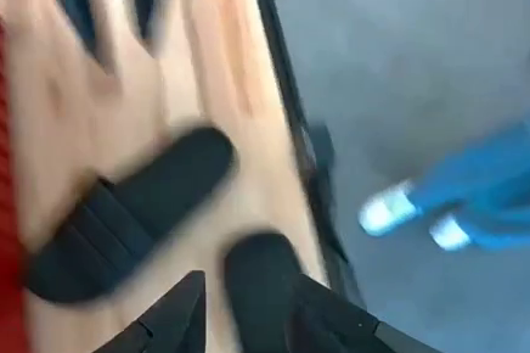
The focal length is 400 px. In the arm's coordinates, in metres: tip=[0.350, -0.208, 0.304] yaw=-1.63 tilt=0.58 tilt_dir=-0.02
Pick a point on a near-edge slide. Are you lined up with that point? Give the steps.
Near-edge slide: at (261, 292)
Going straight down, the gripper lands at: (233, 310)
Gap right in the picture: about 0.029 m
Gap up in the picture: about 0.017 m
Picture right, in the arm's axes = (cos(yaw), sin(yaw)) = (cos(-1.63), sin(-1.63)) = (-0.059, -0.998)
Picture up, in the arm's axes = (-sin(yaw), cos(yaw)) = (0.998, -0.059)
Move = gap right * picture right + gap up * picture up = 0.029 * (-0.059, -0.998) + 0.017 * (0.998, -0.059) = (0.015, -0.030) m
Goal = tip + move = (0.350, -0.208) + (0.015, -0.030) = (0.365, -0.238) m
Length of the move = sqrt(0.015^2 + (-0.030)^2) = 0.034 m
Lined up (within 0.02 m)? 0.034 >= 0.02, so no
